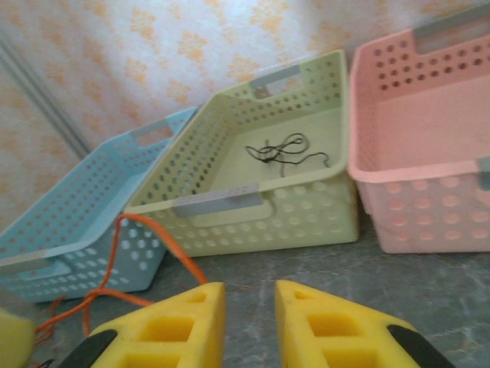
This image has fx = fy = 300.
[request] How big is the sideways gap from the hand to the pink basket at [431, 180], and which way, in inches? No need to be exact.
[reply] right: 4 inches
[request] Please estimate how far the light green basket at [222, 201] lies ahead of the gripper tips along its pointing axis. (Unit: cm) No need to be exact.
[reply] about 13 centimeters
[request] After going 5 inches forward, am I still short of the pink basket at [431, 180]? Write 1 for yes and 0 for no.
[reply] 0
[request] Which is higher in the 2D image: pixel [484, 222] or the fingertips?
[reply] pixel [484, 222]
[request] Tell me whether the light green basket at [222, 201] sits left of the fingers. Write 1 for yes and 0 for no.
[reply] 1
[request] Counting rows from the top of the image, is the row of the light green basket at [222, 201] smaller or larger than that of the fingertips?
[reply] smaller
